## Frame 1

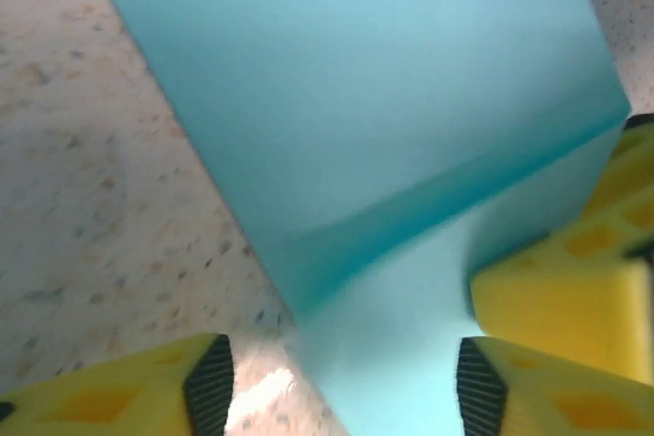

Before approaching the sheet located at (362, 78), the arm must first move 4 millimeters to the right and 40 millimeters up.
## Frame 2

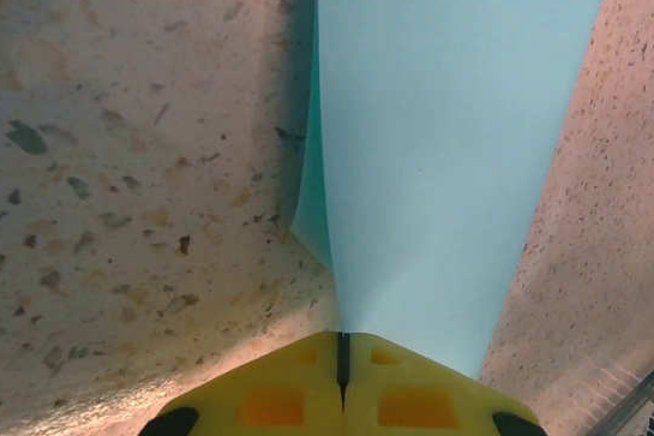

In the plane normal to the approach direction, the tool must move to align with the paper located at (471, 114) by 31 millimeters to the right and 36 millimeters up.
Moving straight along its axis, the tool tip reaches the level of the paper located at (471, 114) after 45 millimeters.
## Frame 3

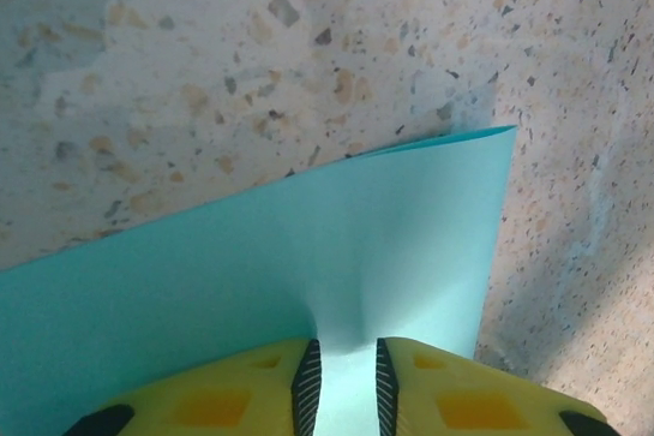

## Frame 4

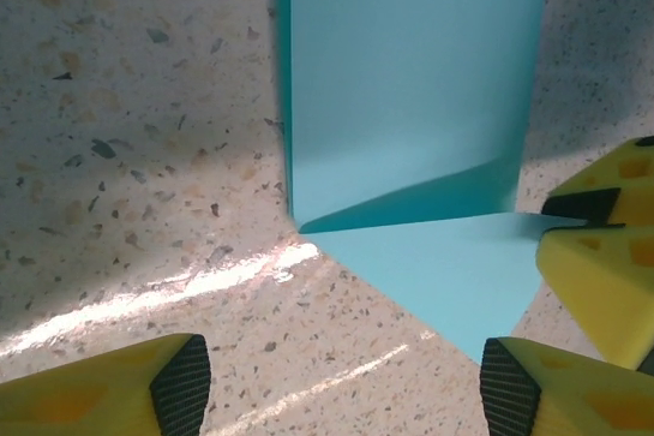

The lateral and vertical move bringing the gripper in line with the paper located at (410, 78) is 19 millimeters to the right and 38 millimeters up.
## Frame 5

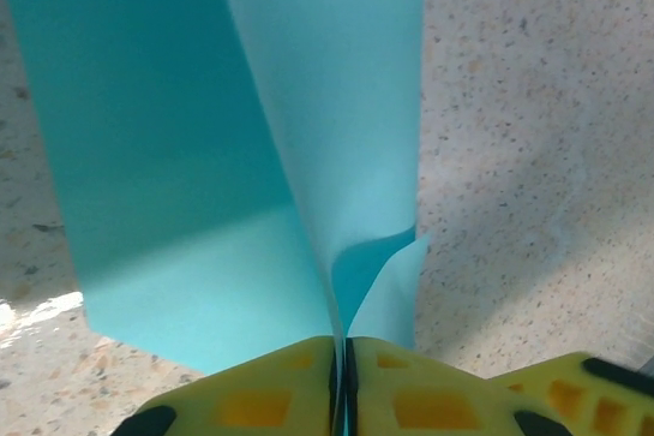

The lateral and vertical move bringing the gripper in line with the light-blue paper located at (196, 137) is 33 millimeters to the left and 36 millimeters up.
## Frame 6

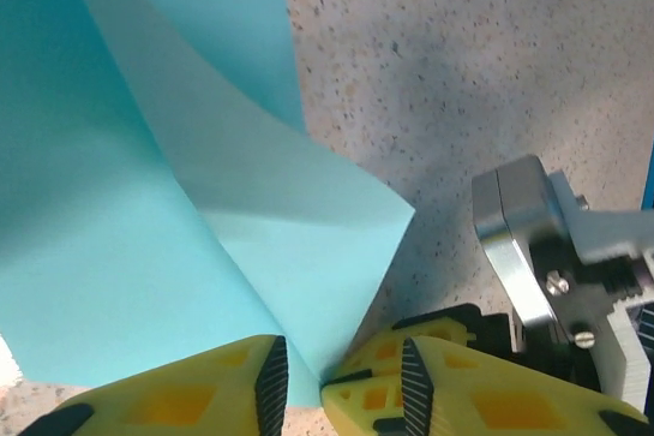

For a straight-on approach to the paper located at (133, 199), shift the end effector 55 millimeters to the left and 15 millimeters up.
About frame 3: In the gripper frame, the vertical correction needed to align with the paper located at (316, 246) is 26 millimeters up.
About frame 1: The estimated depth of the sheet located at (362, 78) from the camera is 131 millimeters.
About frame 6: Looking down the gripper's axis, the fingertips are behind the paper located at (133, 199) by 38 millimeters.
